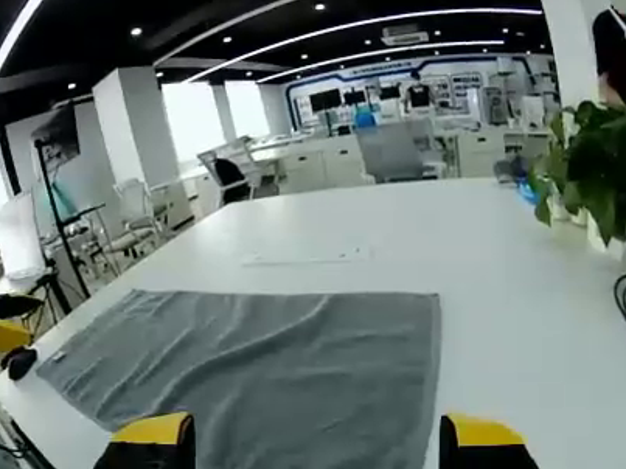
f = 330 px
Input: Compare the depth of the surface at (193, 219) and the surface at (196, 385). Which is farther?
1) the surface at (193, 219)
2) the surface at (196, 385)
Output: 1
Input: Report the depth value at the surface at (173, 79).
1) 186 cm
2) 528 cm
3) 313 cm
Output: 2
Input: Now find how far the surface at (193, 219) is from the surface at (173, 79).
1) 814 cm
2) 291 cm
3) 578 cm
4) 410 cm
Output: 2
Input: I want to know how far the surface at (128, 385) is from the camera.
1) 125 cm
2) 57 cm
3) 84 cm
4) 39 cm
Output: 4
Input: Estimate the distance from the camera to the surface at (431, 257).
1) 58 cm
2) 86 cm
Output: 1
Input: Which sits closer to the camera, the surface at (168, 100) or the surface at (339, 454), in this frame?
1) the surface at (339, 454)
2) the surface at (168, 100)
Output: 1
